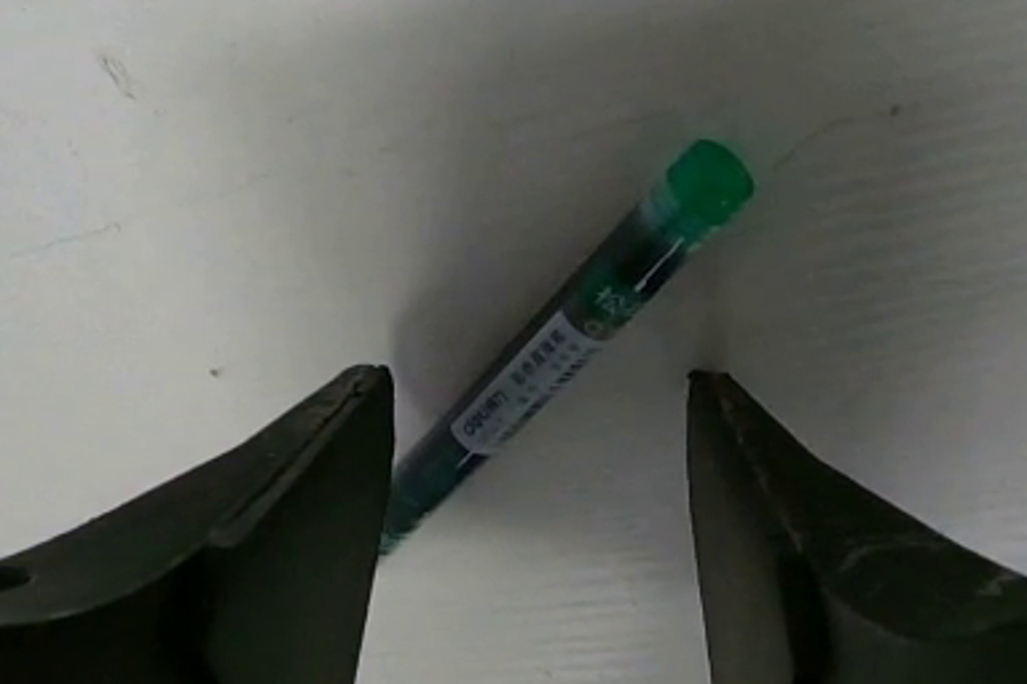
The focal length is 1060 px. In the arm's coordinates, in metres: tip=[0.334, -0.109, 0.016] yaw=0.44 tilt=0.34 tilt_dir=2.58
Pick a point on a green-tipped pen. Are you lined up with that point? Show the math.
Green-tipped pen: at (588, 315)
Where the gripper would land: (534, 394)
Error right in the picture ≈ 0.008 m
Error up in the picture ≈ 0.017 m
Picture right, in the arm's axes = (cos(yaw), sin(yaw)) = (cos(0.44), sin(0.44)) = (0.905, 0.426)
Picture up, in the arm's axes = (-sin(yaw), cos(yaw)) = (-0.426, 0.905)
Move = error right × picture right + error up × picture up = 0.008 × (0.905, 0.426) + 0.017 × (-0.426, 0.905) = (0.000, 0.019) m
Target = tip + move = (0.334, -0.109) + (0.000, 0.019) = (0.334, -0.090) m
Length of the move = √(0.000² + 0.019²) = 0.019 m
Lined up (within 0.02 m)? 0.019 < 0.02, so yes
